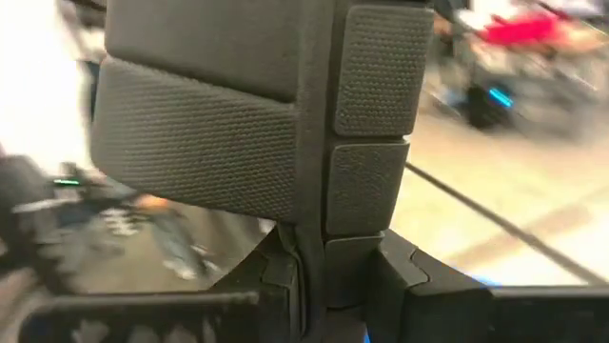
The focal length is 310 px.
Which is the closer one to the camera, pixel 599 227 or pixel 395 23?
pixel 395 23

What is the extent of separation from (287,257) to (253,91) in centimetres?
3.7

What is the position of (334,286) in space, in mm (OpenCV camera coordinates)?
(8, 31, 80)

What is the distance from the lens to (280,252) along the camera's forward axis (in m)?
0.07

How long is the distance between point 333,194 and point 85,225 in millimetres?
3415

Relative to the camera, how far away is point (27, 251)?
8.891ft

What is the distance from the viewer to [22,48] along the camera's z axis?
9.090 ft

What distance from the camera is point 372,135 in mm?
69

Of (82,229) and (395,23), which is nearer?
(395,23)

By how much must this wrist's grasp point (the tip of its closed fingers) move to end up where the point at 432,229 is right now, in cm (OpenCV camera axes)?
(89.8, 40.4, 205.4)

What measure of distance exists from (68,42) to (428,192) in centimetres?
351.8

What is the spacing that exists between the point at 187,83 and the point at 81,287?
10.511 ft

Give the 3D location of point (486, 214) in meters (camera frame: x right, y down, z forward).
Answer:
(1.277, 0.319, 2.133)

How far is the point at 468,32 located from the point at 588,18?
1.00m

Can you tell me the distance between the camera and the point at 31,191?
2.56 m

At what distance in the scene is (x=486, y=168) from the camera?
2650 mm

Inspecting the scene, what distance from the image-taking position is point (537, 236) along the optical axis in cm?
184.6

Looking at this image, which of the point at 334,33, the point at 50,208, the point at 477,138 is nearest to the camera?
the point at 334,33

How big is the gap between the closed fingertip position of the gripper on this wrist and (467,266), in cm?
201.0

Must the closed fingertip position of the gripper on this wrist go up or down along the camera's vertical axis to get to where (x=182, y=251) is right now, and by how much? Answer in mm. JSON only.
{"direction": "down", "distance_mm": 464}

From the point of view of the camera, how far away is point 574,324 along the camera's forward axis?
0.116 feet

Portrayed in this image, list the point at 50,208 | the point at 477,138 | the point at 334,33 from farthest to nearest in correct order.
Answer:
the point at 477,138 > the point at 50,208 > the point at 334,33

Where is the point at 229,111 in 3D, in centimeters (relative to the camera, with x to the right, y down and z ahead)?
(-1.5, -1.2, 6.5)

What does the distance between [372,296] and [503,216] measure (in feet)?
7.96

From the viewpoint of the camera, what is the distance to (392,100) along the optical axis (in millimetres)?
67

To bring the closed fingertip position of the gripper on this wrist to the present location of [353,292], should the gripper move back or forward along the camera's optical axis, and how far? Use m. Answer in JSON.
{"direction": "back", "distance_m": 0.026}
